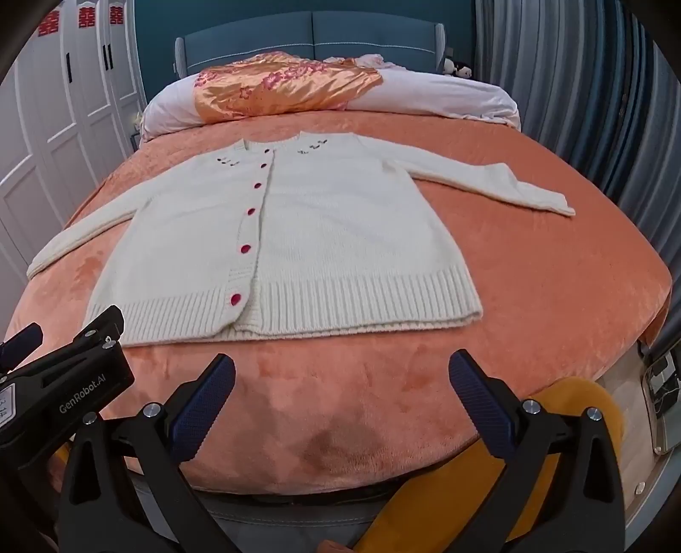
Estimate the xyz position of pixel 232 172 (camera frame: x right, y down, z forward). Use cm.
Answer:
(-21.3, -21.0, 46.3)

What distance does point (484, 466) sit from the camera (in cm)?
14.7

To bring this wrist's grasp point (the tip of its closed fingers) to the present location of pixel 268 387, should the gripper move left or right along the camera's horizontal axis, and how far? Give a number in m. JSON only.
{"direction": "left", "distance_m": 0.061}

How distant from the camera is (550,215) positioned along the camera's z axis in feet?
1.253

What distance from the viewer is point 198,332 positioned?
0.220m

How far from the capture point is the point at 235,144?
1.825ft

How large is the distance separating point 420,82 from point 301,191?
32.76 inches

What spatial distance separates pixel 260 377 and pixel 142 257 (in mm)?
256

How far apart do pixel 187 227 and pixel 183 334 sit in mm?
192

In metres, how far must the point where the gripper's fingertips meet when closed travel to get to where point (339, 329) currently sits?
0.102

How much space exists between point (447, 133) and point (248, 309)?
30.55 inches

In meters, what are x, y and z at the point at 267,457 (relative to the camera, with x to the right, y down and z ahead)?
(-0.056, 0.140, 0.163)

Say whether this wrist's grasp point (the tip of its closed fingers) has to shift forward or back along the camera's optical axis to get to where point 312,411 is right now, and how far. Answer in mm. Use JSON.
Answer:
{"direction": "forward", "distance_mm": 60}

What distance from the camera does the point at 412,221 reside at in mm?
330

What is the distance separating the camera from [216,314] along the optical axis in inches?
9.21

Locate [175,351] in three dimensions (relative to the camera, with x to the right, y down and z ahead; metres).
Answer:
(-0.164, 0.074, 0.218)

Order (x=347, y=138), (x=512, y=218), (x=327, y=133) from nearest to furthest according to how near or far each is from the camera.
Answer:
1. (x=512, y=218)
2. (x=347, y=138)
3. (x=327, y=133)

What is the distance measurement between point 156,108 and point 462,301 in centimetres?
130.8

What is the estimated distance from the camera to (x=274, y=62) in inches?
31.57

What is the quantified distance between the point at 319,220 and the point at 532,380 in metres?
0.310

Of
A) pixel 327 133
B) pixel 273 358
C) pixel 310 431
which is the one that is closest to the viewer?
pixel 310 431

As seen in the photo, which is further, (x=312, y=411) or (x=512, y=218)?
(x=512, y=218)

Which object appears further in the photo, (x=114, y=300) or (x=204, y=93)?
(x=204, y=93)

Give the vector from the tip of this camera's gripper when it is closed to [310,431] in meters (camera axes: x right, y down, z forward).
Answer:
(-0.024, 0.084, 0.049)

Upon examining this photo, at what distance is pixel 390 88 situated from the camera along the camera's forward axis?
784 millimetres

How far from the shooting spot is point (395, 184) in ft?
1.305

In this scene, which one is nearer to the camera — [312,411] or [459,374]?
[459,374]
